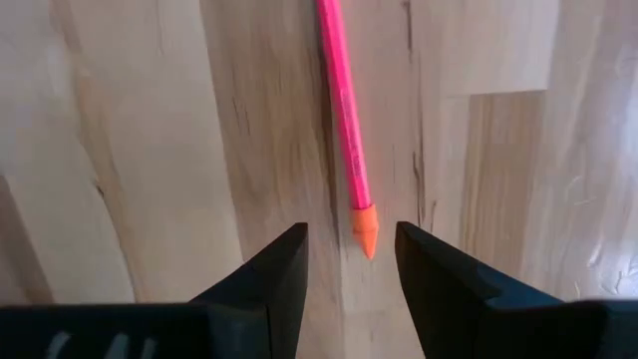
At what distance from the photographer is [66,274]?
0.141m

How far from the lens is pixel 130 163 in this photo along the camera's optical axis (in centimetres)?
12.8

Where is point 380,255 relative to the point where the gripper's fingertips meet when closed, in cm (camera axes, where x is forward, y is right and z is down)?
(3.9, 1.5, 1.6)

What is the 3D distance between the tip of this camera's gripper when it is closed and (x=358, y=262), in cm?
4.4

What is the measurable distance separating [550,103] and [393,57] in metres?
0.069

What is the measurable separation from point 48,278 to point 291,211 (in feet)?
0.367

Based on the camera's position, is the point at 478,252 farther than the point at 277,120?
Yes

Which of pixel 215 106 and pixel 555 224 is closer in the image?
pixel 215 106

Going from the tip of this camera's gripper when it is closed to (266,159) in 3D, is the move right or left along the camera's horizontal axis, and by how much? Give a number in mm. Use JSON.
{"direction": "left", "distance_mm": 34}

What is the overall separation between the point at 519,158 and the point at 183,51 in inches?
5.57

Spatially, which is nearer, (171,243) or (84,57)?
(84,57)

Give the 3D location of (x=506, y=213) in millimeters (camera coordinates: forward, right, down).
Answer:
(145, 82, 15)

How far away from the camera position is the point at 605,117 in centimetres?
13.4

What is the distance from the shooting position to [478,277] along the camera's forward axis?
0.067 metres

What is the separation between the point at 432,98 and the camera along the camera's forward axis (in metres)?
0.128

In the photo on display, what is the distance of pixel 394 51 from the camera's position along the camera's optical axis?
121mm

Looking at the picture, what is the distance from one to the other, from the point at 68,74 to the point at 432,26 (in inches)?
5.32

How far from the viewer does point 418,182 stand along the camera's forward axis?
0.453ft

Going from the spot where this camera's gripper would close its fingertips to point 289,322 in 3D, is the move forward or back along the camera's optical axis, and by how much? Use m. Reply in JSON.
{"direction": "back", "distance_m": 0.033}

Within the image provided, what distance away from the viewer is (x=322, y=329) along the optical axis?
0.159 metres

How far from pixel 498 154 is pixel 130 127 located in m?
0.150

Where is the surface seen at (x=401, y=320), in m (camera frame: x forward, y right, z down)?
(0.160, 0.038, 0.070)

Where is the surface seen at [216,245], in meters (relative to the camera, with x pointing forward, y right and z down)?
(0.142, -0.048, 0.029)

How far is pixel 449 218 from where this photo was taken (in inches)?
5.68

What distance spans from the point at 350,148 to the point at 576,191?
105mm
